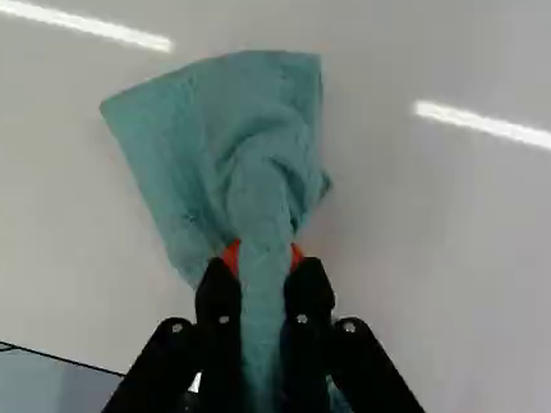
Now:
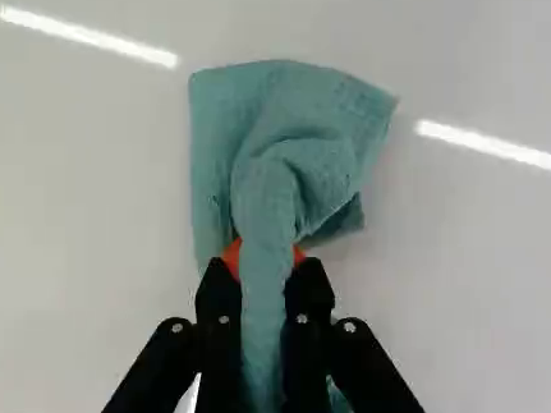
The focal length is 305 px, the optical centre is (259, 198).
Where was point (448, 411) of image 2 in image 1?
[430, 303]
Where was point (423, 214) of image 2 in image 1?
[403, 109]
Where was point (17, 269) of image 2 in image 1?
out of view
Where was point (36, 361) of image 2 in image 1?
[19, 267]
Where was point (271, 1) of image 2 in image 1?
out of view
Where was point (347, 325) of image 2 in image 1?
on the gripper
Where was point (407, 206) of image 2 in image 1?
[386, 102]
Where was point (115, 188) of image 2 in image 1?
[93, 93]
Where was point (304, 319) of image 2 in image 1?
on the gripper
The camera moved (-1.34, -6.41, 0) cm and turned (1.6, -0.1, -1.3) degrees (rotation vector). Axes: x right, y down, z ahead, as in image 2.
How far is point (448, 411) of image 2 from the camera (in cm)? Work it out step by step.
Same point in image 1: (430, 303)
Lens distortion: small
With the camera's turn undone = (430, 303) rotated by (-1.6, 0.1, 1.3) degrees = (430, 317)
Parallax in y = 317 - 411 = -94 px
Pixels from centre = 317 - 198 = 119 px
Depth = (focal length * move down - pixels from centre * move ahead) / parallax = (305 * (-6.41) - 119 * 0) / (-94) = (-1955.05 - 0) / (-94) = -1955.05 / (-94) = 20.8 cm
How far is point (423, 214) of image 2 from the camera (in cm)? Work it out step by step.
Same point in image 1: (403, 109)
Lens distortion: small
With the camera's turn undone = (403, 109) rotated by (-1.6, 0.1, 1.3) degrees = (404, 121)
Parallax in y = 121 - 214 = -93 px
Pixels from centre = 121 - 198 = -77 px
Depth = (focal length * move down - pixels from centre * move ahead) / parallax = (305 * (-6.41) - (-77) * 0) / (-93) = (-1955.05 - 0) / (-93) = -1955.05 / (-93) = 21.0 cm
